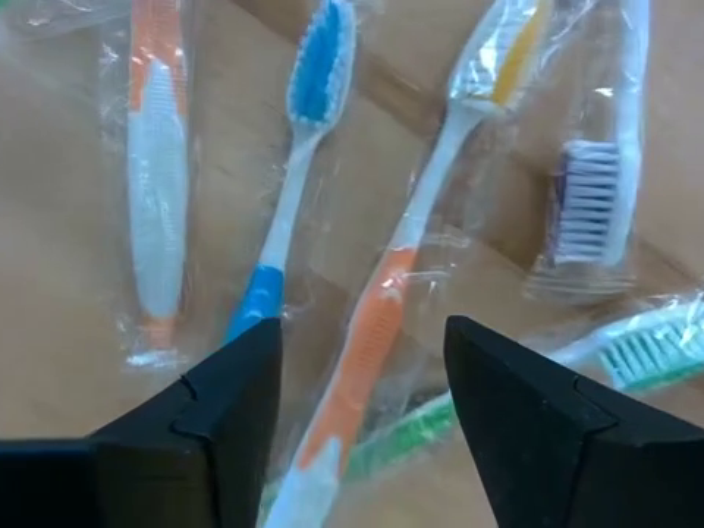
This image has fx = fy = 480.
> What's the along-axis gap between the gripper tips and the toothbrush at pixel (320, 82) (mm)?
About 21 mm, forward only.
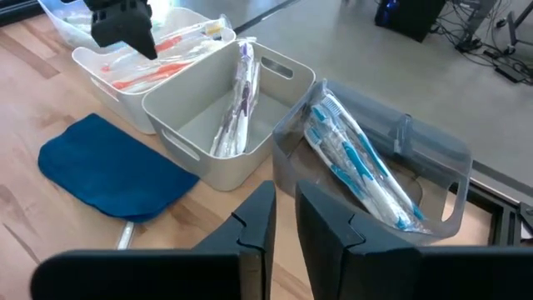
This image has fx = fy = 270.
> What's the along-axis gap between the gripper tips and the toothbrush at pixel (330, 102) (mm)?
About 247 mm, forward only.
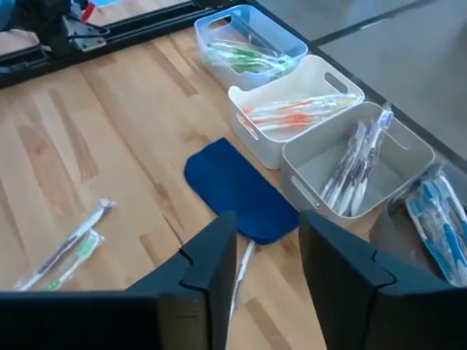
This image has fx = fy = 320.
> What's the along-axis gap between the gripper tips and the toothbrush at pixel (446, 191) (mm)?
About 294 mm, forward only.
